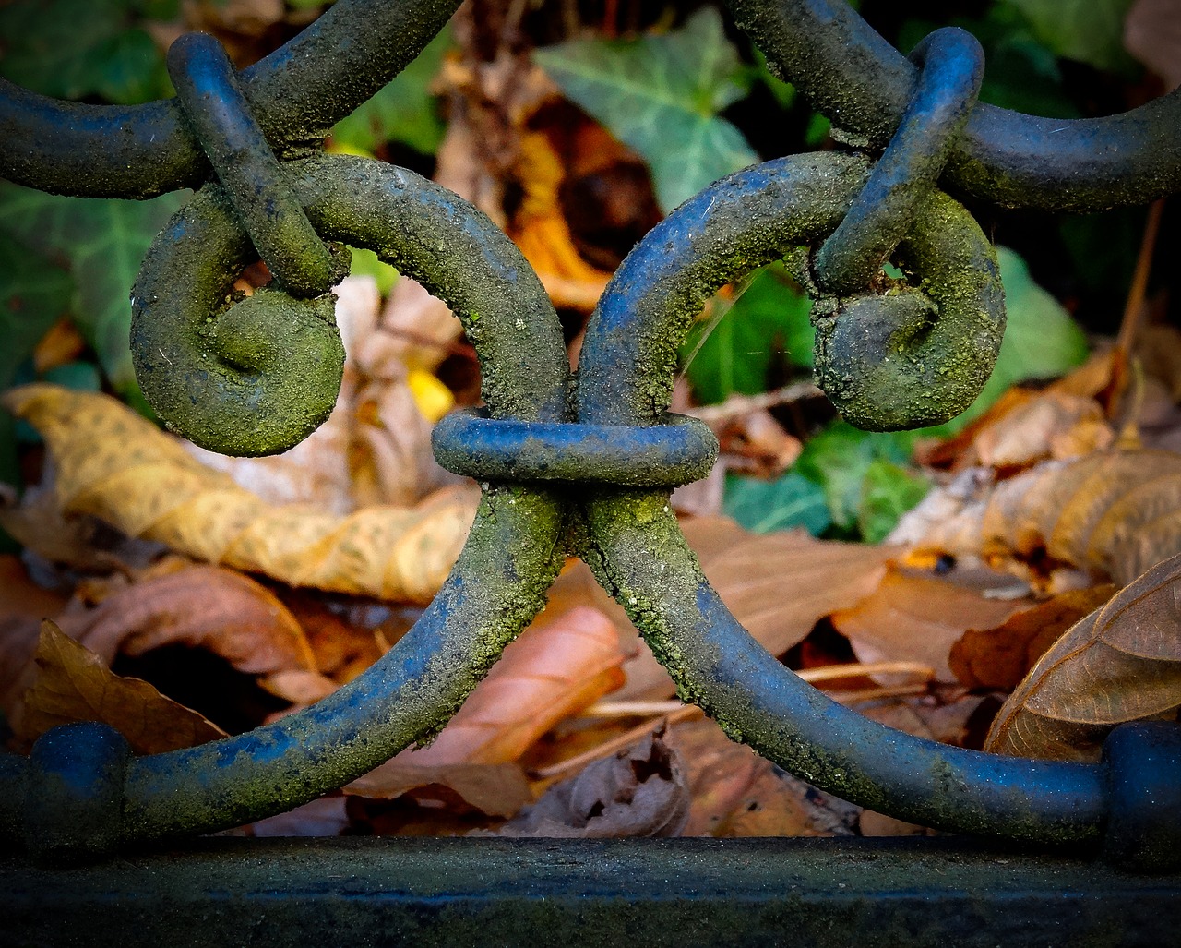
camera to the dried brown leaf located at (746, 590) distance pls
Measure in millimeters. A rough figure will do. 440 millimetres
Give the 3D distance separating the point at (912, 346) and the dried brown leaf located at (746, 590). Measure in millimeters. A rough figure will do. 164 millimetres
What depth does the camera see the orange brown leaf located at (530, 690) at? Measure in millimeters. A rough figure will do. 401 millimetres
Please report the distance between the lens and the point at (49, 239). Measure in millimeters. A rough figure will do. 589 millimetres
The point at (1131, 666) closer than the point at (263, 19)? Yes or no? yes
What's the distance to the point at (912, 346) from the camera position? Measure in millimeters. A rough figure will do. 286 millimetres
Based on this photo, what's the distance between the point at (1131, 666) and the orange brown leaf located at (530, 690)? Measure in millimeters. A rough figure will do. 154 millimetres
